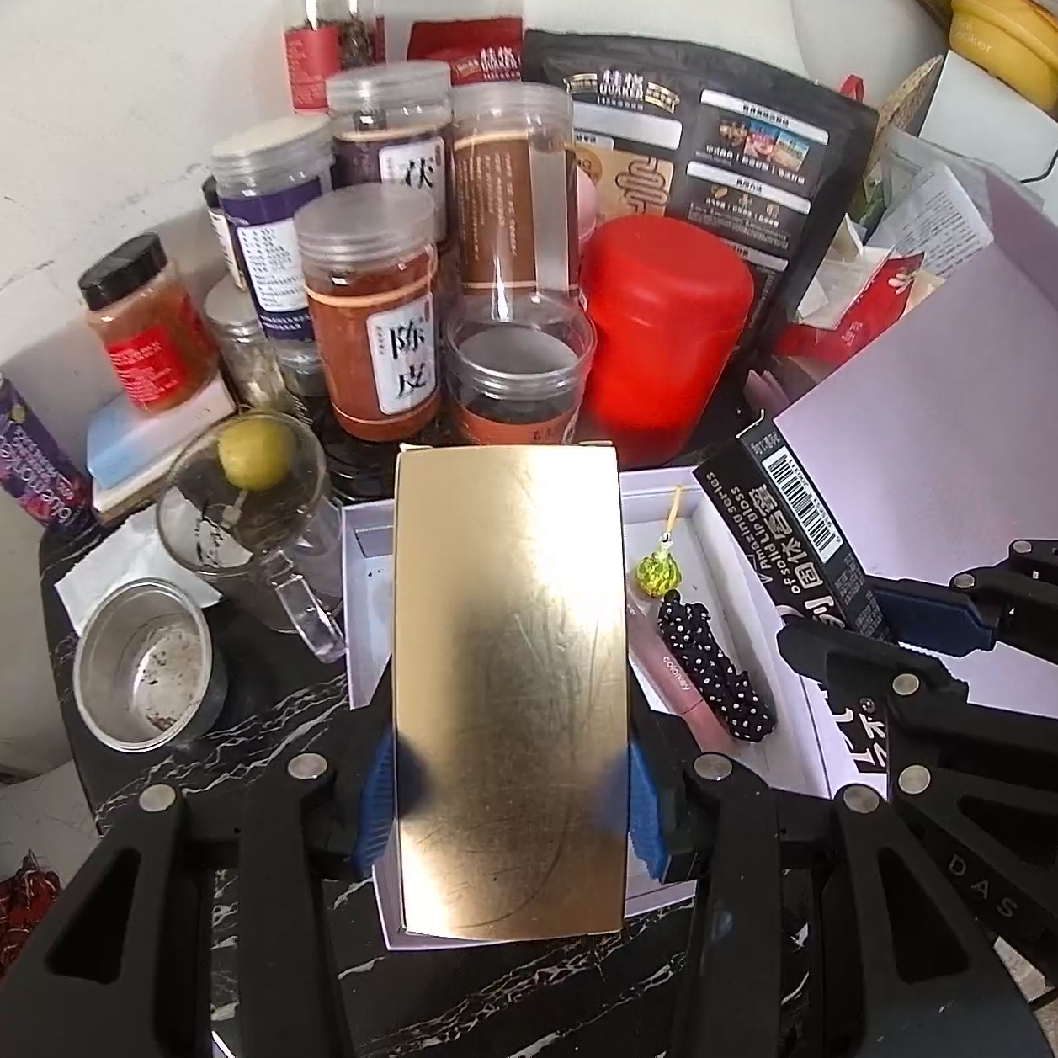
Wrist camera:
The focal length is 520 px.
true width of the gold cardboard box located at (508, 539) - 4.3 cm
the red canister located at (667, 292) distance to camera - 23.3 cm
